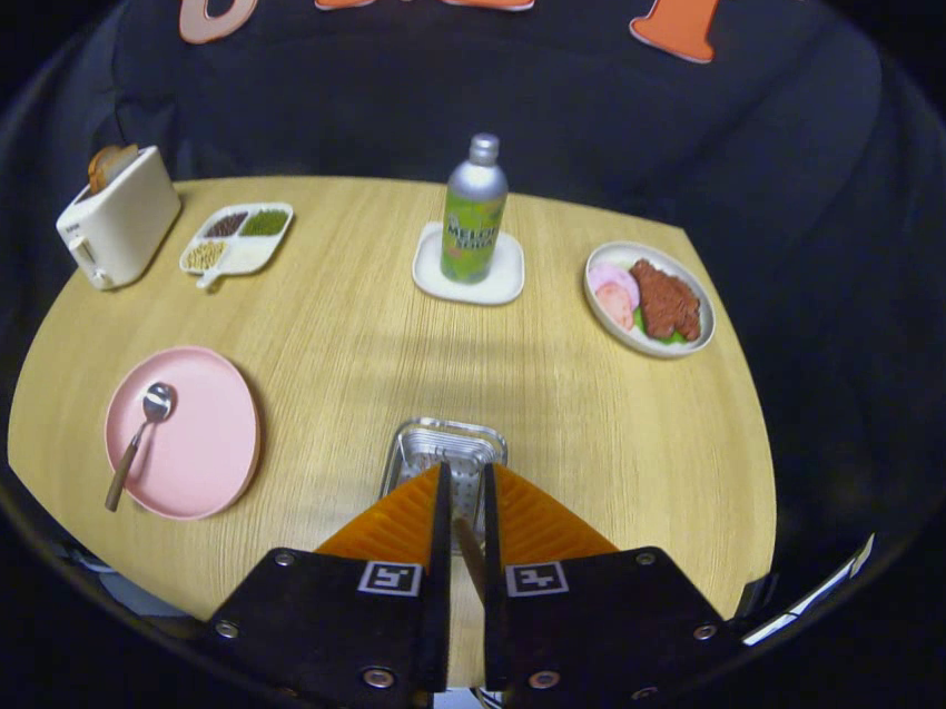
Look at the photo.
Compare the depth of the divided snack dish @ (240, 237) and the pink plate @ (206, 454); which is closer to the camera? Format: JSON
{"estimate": "pink plate"}
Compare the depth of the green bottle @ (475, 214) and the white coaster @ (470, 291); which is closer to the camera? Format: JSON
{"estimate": "green bottle"}
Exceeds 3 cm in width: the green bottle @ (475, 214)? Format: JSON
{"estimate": true}
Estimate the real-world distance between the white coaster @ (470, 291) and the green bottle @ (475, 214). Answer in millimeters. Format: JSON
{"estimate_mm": 117}
